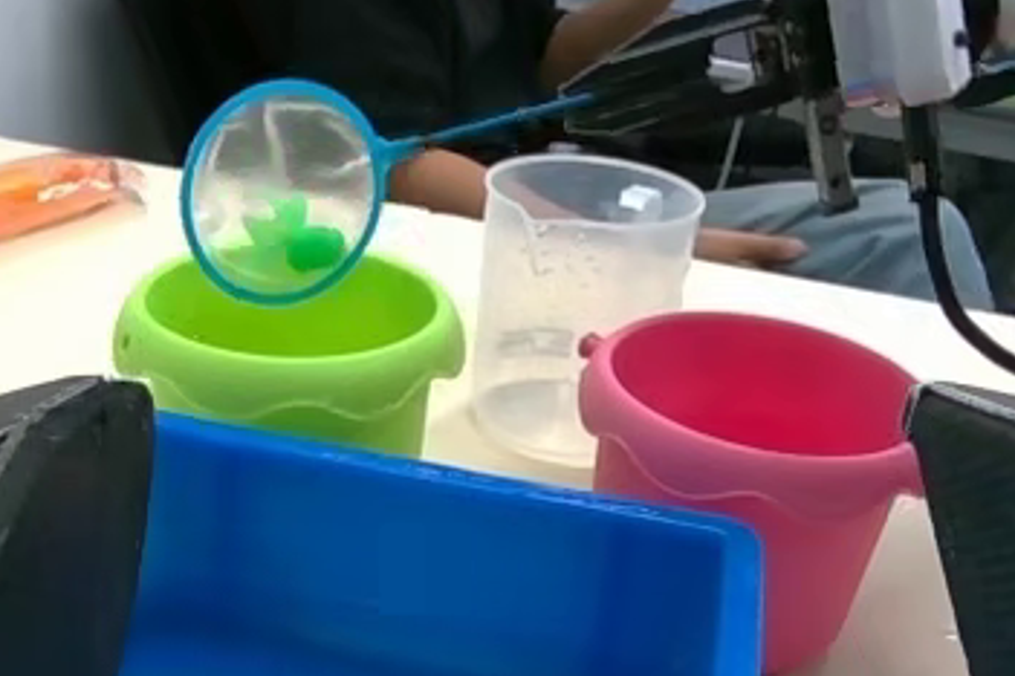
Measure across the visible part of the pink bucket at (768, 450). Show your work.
Actual span ≈ 10.5 cm
Edge pixels: (651, 322), (868, 558)
Apparent span = √((868 − 651)² + (558 − 322)²) = 321 px
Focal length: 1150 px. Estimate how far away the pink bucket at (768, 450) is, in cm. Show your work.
Depth = focal length × actual span / apparent span = 1150 × 10.5 / 321 = 37.6 cm
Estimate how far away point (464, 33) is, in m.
1.077
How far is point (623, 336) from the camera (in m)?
0.370
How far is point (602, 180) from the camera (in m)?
0.500
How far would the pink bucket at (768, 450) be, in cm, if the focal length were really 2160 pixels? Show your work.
Depth = focal length × actual span / apparent span = 2160 × 10.5 / 321 = 70.7 cm
